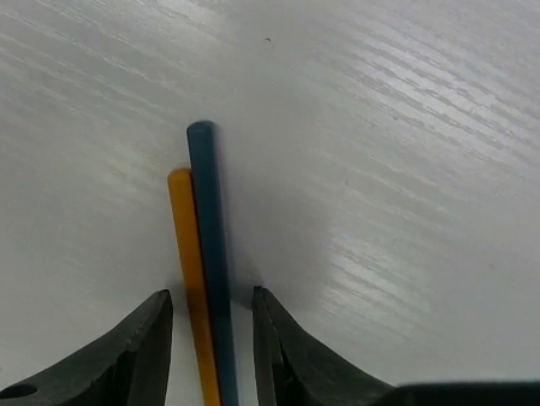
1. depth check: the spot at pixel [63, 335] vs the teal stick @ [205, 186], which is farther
The spot at pixel [63, 335].
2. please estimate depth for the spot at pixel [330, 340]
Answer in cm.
15.4 centimeters.
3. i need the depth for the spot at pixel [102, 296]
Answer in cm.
14.8 centimeters.
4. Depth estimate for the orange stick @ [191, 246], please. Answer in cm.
13.8 centimeters.
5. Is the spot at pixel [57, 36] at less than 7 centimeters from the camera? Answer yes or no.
No.
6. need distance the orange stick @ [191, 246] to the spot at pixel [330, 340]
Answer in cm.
5.5 centimeters.
